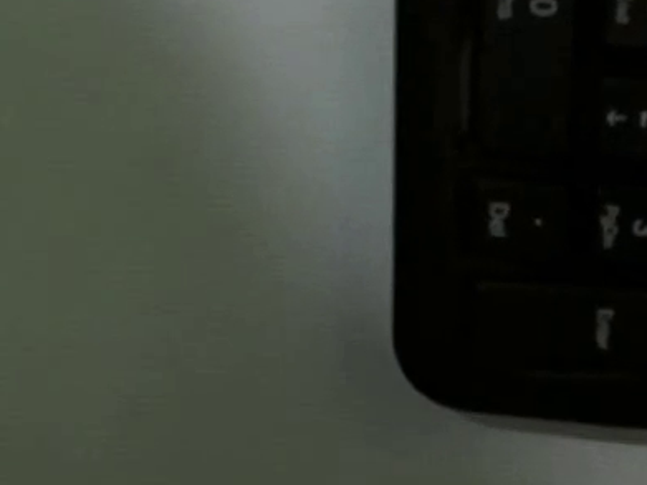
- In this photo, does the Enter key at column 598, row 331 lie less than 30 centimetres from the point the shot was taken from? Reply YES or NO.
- YES
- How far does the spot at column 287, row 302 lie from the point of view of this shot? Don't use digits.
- twenty-five centimetres
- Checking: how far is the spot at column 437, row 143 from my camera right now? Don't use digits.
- twenty-two centimetres
